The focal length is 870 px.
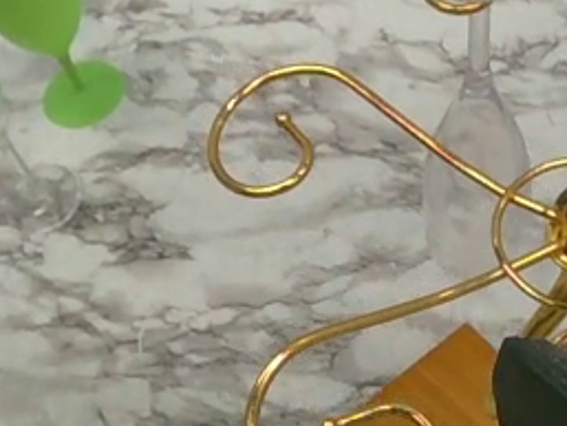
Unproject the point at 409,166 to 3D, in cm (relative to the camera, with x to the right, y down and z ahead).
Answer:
(9.7, -3.5, 67.7)

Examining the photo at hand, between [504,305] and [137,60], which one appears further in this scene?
[137,60]

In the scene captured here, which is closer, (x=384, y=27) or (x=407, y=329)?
(x=407, y=329)

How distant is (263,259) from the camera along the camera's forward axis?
65.3 centimetres

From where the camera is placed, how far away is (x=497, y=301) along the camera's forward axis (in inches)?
23.74

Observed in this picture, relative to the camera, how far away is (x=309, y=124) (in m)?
0.714

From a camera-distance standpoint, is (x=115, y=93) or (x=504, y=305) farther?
(x=115, y=93)

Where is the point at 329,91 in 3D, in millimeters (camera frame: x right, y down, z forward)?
(39, -100, 729)

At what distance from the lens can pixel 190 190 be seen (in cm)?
69.7

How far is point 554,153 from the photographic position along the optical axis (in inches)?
26.02

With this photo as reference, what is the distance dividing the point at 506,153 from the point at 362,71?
1.116 ft

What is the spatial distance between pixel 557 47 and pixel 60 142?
42.3 cm

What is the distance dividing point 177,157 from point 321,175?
4.81 inches

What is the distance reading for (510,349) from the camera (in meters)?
0.140

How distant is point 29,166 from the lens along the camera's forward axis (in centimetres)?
74.0

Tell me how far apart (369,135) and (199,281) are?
180 mm

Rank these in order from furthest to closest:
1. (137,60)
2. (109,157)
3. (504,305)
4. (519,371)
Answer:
(137,60)
(109,157)
(504,305)
(519,371)

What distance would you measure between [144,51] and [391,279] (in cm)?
32.5

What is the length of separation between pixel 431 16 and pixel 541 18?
92 millimetres

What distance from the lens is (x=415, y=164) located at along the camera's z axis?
0.677m

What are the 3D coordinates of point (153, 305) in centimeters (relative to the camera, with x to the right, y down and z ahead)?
(-9.7, 6.9, 64.7)

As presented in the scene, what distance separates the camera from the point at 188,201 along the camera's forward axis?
2.272ft

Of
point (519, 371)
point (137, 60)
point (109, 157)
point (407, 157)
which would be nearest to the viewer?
point (519, 371)
